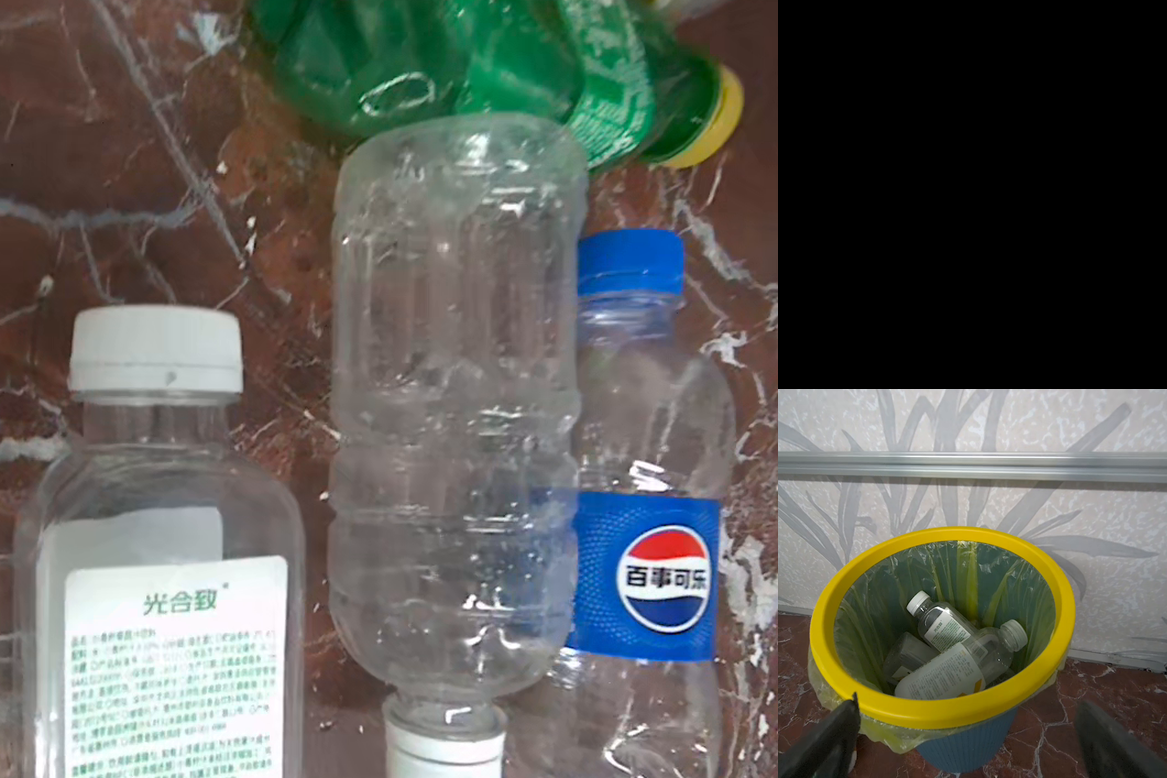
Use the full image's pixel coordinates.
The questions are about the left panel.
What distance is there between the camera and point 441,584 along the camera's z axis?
17.8cm

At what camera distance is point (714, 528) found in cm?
23.0

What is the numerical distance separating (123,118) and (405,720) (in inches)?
6.59

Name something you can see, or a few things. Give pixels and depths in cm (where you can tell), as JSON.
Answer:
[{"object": "clear bottle", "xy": [445, 464]}, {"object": "labelled bottle", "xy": [161, 696], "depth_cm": 15.2}]

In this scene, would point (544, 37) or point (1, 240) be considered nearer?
point (1, 240)

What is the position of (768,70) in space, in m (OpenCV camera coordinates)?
(0.134, -0.108, 0.341)

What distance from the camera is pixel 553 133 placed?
19.8cm

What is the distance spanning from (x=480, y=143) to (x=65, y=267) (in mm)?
102

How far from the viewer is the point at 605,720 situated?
215 mm

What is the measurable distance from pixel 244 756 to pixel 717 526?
0.473 ft

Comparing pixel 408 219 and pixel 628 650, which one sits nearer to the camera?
pixel 408 219

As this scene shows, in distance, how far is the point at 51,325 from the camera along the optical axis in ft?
0.579

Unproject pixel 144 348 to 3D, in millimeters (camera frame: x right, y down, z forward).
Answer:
(-52, -8, 152)

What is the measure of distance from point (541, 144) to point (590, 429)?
0.073 metres

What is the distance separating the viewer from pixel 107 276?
186 mm

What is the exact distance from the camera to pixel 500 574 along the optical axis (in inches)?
7.05

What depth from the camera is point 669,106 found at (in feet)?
0.856
